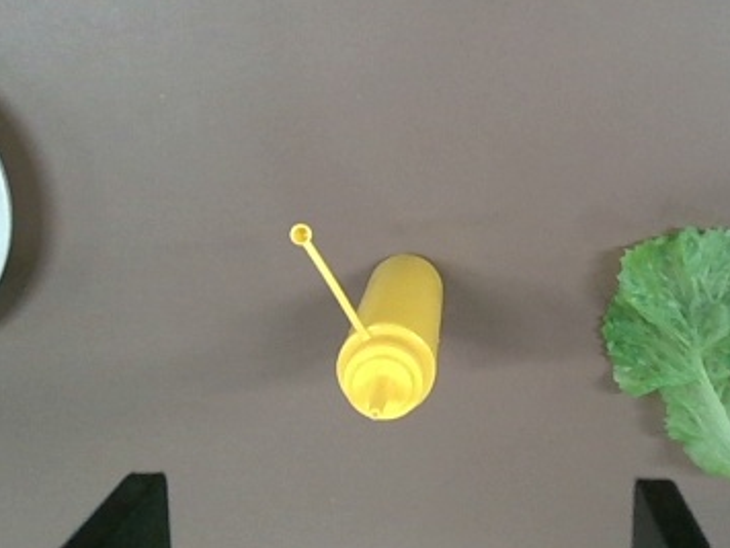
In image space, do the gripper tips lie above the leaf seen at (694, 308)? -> no
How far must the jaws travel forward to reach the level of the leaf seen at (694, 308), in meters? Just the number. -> 0.327
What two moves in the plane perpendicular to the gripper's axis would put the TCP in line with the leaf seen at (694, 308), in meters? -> right by 0.160 / down by 0.041
